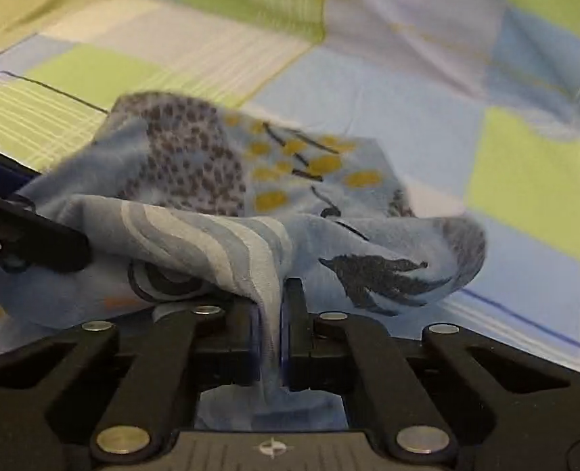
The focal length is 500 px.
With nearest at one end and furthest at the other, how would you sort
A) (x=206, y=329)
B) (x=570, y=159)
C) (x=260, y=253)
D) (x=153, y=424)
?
(x=153, y=424) < (x=206, y=329) < (x=260, y=253) < (x=570, y=159)

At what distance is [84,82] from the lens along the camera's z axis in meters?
0.353

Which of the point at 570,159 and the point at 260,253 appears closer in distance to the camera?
the point at 260,253

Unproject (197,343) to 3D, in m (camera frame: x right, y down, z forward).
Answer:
(-0.018, 0.022, 0.099)

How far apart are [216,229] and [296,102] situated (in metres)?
0.252

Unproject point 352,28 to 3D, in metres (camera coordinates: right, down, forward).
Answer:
(0.059, -0.189, 0.437)

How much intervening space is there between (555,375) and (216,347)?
0.064m

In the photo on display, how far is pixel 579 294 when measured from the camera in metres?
0.281

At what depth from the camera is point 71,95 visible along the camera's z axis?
0.338m

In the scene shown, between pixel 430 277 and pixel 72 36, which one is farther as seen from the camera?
pixel 72 36

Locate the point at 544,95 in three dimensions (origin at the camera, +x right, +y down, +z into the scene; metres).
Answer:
(0.239, -0.124, 0.418)

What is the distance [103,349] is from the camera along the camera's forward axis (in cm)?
8.7

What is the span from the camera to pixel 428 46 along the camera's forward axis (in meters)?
0.424

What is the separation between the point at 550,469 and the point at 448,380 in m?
0.030

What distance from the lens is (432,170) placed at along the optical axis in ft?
1.128

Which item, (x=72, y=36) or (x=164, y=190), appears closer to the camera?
(x=164, y=190)

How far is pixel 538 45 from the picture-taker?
391 mm

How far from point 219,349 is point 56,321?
0.104m

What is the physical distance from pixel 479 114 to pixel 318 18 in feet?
0.571

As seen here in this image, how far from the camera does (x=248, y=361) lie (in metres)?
0.100

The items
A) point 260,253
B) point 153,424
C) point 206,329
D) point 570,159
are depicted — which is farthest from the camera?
point 570,159

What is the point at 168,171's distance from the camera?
0.181 metres

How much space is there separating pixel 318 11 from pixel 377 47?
6.5cm
